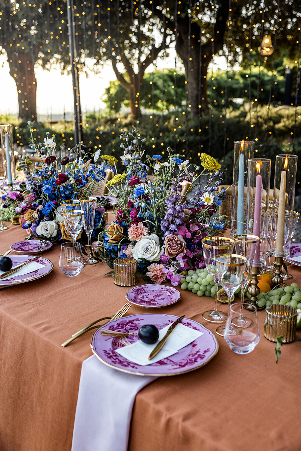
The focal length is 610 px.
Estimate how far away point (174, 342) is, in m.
1.224
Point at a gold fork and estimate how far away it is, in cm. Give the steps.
Location: (91, 328)
Endpoints: (62, 343), (130, 305)
Apparent size = sqrt((130 - 62)^2 + (343 - 305)^2) = 78 px
Physical size: about 17.1 cm
Distance = focal length * physical size / apparent size = 610 * 17.1 / 78 = 133.7 cm
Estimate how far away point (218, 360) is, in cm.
119.1
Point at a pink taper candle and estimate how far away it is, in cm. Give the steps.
Location: (258, 213)
Endpoints: (254, 265), (258, 163)
Apparent size = sqrt((258 - 254)^2 + (265 - 163)^2) = 102 px
Physical size: about 22.5 cm
Distance = focal length * physical size / apparent size = 610 * 22.5 / 102 = 134.6 cm
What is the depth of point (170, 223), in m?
1.538
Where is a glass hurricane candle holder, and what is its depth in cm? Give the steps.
Location: (258, 202)
Endpoints: (258, 265), (259, 158)
Apparent size = sqrt((259 - 258)^2 + (265 - 158)^2) = 107 px
Physical size: about 25.1 cm
Distance = focal length * physical size / apparent size = 610 * 25.1 / 107 = 143.1 cm
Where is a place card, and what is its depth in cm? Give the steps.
Location: (166, 351)
Endpoints: (123, 357), (202, 332)
Apparent size = sqrt((202 - 123)^2 + (357 - 332)^2) = 83 px
Physical size: about 16.2 cm
Distance = focal length * physical size / apparent size = 610 * 16.2 / 83 = 119.1 cm
